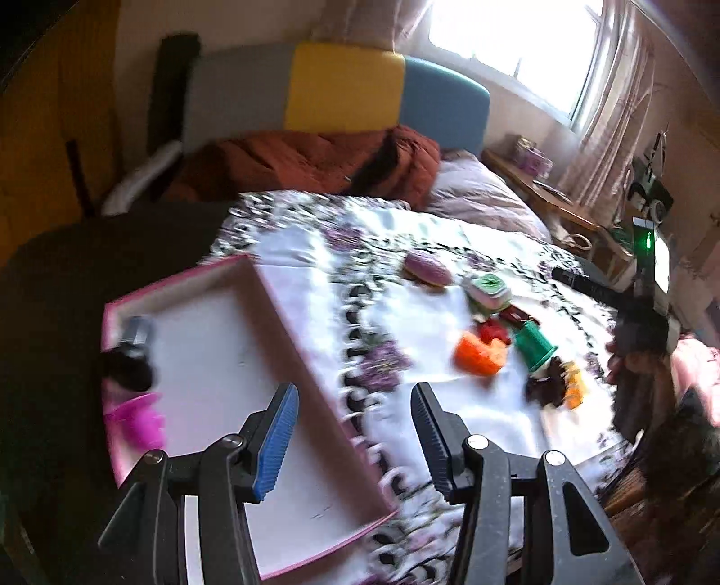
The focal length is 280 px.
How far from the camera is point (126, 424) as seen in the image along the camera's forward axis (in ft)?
0.50

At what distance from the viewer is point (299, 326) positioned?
285 millimetres

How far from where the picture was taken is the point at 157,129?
2.162 feet

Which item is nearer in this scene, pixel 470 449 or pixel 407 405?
pixel 470 449

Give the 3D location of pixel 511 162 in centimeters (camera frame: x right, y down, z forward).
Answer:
(80.9, -78.2, 109.4)

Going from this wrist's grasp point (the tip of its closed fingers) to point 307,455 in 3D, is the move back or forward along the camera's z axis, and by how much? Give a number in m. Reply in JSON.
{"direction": "forward", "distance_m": 0.069}

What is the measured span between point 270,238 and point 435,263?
22.9 cm

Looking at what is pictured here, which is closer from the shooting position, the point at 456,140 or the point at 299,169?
the point at 299,169

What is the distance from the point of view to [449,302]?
1.150 feet

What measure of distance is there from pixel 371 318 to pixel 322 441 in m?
0.14

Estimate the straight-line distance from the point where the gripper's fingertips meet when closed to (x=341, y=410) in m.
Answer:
0.12

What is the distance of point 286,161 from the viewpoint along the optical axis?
0.61 m

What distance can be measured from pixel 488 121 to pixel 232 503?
1.56 m

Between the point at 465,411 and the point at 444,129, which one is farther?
the point at 444,129

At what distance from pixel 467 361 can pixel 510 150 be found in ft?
4.71

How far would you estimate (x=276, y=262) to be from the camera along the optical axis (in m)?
0.34

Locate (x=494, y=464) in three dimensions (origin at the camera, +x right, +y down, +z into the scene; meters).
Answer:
(0.039, 0.041, 0.061)

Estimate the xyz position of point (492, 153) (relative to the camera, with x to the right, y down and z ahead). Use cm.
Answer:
(70.1, -81.7, 110.1)

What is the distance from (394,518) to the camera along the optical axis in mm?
177

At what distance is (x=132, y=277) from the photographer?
0.28m

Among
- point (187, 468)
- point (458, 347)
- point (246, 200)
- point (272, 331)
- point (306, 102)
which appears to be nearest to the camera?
point (187, 468)

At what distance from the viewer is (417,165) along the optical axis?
62.9 cm

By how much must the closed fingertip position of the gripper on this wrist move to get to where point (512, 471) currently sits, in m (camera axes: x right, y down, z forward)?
(0.047, 0.012, -0.068)

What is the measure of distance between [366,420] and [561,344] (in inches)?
13.53

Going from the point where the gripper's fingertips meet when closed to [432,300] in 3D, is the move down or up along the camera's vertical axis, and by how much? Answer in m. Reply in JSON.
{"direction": "up", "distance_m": 0.052}

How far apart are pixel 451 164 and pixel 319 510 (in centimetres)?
91.7

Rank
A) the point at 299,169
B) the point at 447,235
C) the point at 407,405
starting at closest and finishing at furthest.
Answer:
1. the point at 407,405
2. the point at 447,235
3. the point at 299,169
